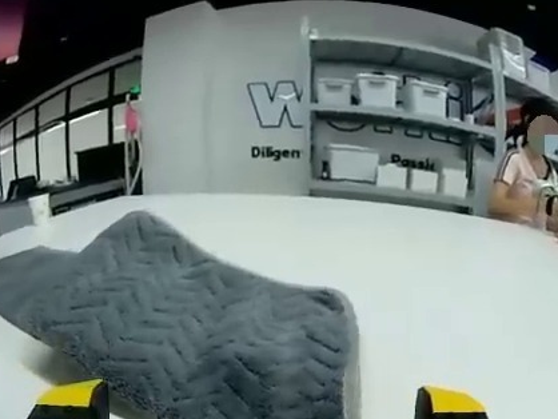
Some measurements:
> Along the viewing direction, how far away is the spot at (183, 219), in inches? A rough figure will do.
24
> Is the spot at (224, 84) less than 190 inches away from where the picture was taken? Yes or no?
Yes
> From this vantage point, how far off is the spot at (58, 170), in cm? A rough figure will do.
377
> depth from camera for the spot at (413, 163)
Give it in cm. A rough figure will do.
242
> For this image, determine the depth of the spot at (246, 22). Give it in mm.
2408
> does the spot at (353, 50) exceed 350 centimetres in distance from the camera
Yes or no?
No
